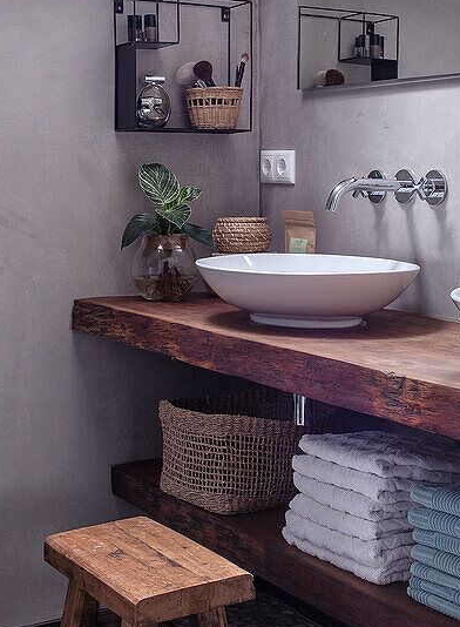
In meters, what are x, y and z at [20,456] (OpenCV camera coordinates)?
(-0.52, 0.35, 2.77)

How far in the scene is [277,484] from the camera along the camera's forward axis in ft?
8.38

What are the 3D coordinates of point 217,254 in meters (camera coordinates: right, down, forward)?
(-0.03, -0.16, 2.93)

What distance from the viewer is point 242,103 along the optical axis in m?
2.99

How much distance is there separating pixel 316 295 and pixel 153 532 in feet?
1.88

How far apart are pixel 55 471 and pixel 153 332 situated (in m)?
0.58

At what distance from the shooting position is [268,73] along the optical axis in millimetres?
2955

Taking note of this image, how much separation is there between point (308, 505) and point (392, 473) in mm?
240

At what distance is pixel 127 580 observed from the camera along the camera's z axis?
1.94 meters

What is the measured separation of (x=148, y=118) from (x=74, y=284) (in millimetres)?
461

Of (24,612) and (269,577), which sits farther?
(24,612)

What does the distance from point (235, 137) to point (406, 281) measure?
3.21ft

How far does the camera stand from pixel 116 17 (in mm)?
2774

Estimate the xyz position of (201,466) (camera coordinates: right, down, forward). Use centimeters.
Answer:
(-6, 35, 256)

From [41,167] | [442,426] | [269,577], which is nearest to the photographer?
[442,426]

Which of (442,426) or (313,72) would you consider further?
(313,72)

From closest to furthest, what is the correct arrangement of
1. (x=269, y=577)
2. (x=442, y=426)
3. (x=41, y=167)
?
1. (x=442, y=426)
2. (x=269, y=577)
3. (x=41, y=167)

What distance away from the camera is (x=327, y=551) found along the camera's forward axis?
2169 mm

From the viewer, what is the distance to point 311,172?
2828 millimetres

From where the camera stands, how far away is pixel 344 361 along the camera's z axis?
6.10 ft

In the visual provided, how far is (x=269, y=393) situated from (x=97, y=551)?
0.90m

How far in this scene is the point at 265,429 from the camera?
8.35ft

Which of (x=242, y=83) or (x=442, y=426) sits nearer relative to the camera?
(x=442, y=426)
